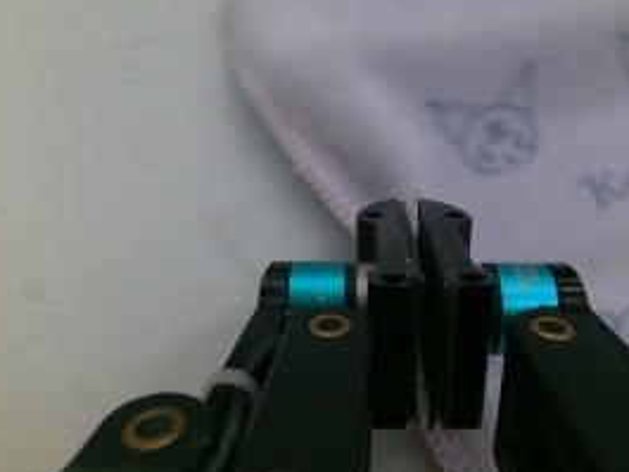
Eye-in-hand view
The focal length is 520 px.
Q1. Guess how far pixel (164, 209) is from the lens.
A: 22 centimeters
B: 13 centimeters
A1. B

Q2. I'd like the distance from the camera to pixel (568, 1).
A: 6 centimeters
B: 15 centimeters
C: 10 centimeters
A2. B

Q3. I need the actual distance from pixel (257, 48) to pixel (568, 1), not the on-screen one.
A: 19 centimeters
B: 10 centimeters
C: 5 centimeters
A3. B

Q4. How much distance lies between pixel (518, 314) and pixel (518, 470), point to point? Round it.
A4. 2 centimeters

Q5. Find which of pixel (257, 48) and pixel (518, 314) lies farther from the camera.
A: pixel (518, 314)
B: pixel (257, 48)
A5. B

